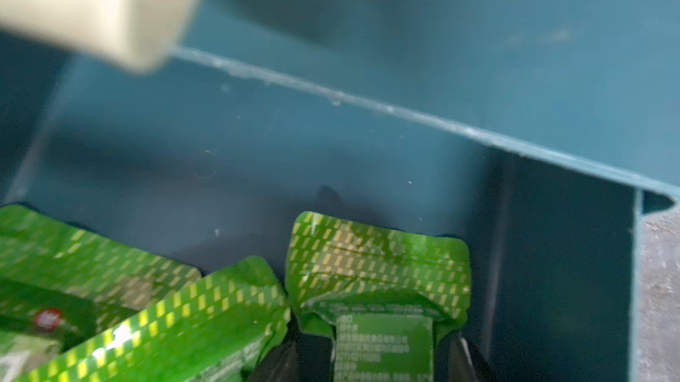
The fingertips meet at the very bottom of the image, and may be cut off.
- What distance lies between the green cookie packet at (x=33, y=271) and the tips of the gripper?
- I'd put it at 110 millimeters.
